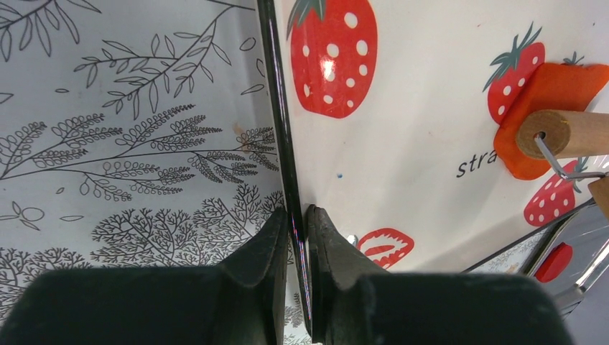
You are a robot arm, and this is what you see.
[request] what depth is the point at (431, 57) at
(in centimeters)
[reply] 14.7 centimeters
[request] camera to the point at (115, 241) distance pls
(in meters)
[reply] 0.122 meters
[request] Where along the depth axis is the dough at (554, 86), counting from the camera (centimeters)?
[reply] 19.2 centimeters
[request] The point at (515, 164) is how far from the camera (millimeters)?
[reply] 219 millimeters
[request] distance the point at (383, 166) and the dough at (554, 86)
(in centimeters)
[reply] 12.6 centimeters
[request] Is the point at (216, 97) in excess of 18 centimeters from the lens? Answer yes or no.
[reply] No
